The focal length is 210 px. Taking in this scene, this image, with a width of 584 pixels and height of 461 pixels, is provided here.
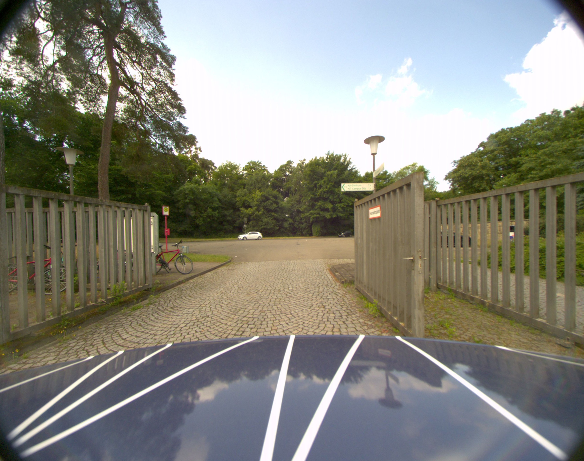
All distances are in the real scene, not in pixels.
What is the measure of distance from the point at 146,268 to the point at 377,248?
5.49 metres

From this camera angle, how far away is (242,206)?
46.4m

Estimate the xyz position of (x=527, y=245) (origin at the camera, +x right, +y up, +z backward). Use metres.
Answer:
(3.57, -0.20, -3.13)

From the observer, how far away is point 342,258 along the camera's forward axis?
11.9m

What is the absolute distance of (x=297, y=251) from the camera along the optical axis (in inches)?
640

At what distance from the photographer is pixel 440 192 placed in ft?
220

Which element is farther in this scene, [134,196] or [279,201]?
[279,201]

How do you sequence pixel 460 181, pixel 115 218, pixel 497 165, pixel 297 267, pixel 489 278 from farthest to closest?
pixel 460 181 → pixel 497 165 → pixel 297 267 → pixel 115 218 → pixel 489 278

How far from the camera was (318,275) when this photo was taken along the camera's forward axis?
762cm

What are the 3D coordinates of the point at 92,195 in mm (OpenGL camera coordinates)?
(-29177, 5470, -29759)

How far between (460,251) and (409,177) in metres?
67.1

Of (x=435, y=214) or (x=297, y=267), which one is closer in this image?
(x=435, y=214)

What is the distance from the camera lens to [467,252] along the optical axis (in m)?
4.18

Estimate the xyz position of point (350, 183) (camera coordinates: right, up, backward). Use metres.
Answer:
(12.16, 10.60, -43.84)

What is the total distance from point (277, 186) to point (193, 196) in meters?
35.5

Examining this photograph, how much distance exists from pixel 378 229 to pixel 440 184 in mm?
70846

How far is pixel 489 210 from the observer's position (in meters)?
3.66

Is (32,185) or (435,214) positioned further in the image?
(32,185)

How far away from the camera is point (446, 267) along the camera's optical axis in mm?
4723

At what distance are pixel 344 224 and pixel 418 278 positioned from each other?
53478 mm

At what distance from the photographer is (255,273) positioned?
8.61 metres

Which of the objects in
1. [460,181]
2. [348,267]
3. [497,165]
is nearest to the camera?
[348,267]

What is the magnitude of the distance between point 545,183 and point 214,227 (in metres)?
53.4
